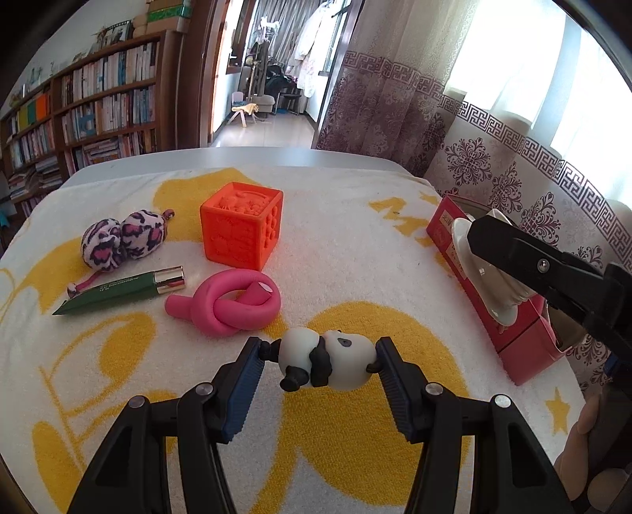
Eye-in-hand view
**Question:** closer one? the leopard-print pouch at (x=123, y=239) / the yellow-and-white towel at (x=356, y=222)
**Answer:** The leopard-print pouch.

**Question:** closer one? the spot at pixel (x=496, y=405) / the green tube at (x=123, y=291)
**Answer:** The spot at pixel (x=496, y=405).

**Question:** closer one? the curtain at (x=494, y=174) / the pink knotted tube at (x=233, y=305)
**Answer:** The pink knotted tube.

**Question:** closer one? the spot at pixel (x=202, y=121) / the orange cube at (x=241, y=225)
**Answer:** The orange cube at (x=241, y=225).

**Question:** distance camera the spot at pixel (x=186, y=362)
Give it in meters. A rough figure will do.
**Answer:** 0.13 m.

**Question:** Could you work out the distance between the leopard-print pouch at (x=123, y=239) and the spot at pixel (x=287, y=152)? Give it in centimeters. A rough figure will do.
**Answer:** 38 cm.

